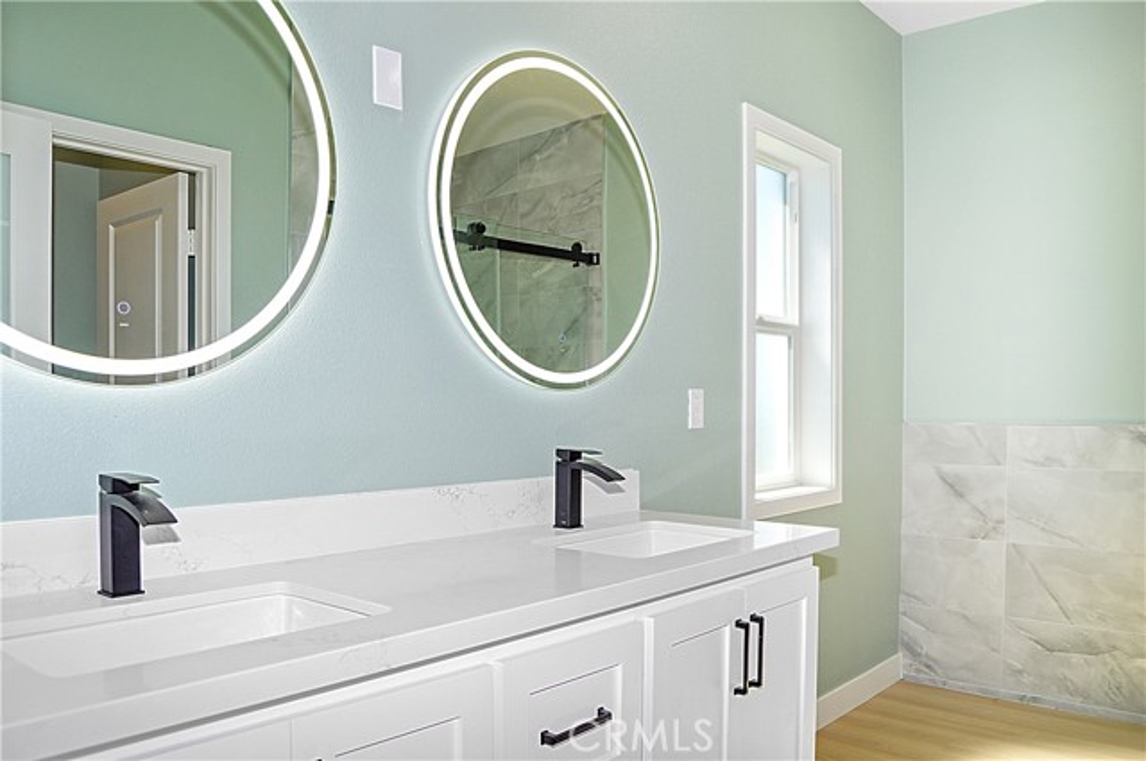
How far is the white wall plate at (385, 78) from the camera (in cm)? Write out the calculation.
Endpoints: (386, 48), (387, 108)
Actual span ≈ 12.1 cm
Span in pixels = √((387 − 386)² + (108 − 48)²) = 60 px
Focal length ≈ 860 px
Depth = focal length × actual span ÷ span in pixels = 860 × 12.1 ÷ 60 = 173.4 cm
